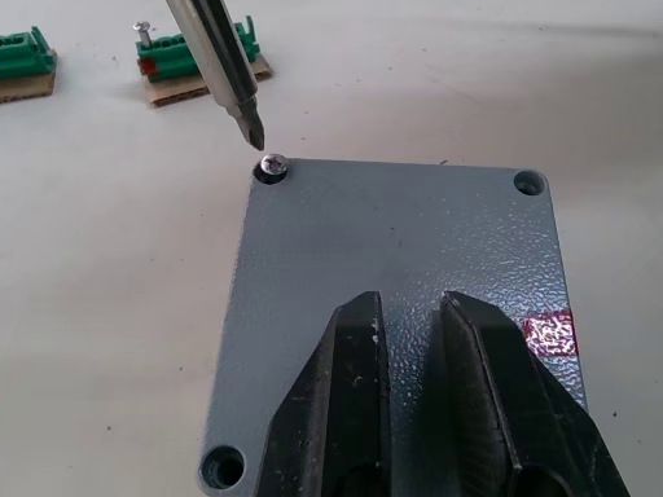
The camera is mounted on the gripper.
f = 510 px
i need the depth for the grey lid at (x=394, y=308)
10.4 centimetres
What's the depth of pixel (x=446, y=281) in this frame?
10.7 centimetres
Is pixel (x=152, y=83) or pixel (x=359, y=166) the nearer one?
pixel (x=359, y=166)
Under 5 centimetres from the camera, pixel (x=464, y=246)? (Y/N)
N
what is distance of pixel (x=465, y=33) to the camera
24.3 centimetres
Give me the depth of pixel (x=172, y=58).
21.0 centimetres
